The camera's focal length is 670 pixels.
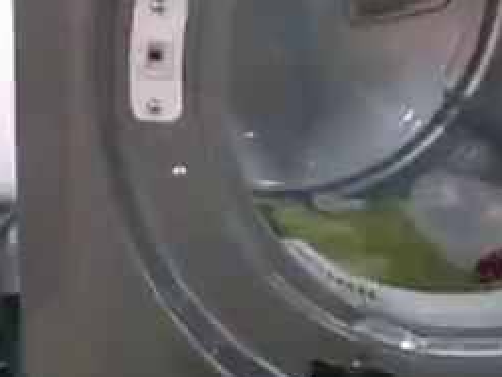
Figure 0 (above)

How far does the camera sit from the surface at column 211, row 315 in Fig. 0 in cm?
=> 6.6
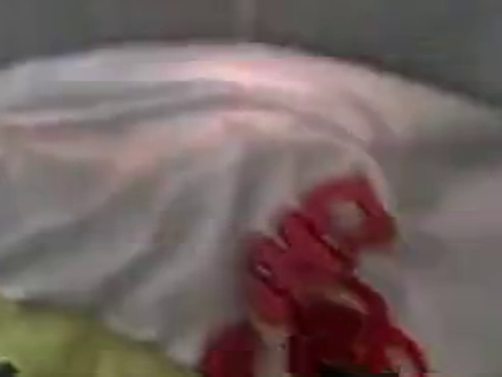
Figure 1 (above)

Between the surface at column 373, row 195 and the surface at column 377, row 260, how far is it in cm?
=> 2.7
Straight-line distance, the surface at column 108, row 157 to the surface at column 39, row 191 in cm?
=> 4.4
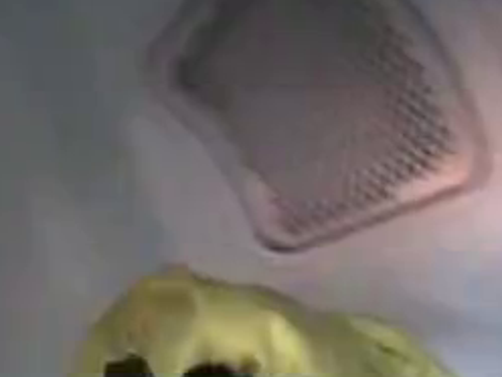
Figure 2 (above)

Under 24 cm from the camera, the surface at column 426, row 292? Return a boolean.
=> false
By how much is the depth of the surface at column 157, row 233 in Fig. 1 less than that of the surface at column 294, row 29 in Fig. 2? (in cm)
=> 15.0
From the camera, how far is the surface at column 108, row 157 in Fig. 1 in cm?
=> 33.6
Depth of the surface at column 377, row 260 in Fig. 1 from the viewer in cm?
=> 29.2
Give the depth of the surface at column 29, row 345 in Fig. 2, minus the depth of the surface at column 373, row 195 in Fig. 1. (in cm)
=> 17.3
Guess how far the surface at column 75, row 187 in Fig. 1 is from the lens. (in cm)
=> 34.1
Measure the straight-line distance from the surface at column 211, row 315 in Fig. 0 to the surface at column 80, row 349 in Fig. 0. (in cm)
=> 1.3
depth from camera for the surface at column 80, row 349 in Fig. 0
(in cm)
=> 6.3
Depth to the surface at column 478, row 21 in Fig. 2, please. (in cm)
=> 47.8
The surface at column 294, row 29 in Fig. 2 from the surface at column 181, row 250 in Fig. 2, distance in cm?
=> 17.4
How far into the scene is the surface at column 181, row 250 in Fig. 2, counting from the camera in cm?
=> 47.9
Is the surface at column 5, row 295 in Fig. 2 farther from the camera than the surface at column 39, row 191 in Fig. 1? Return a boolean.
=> true
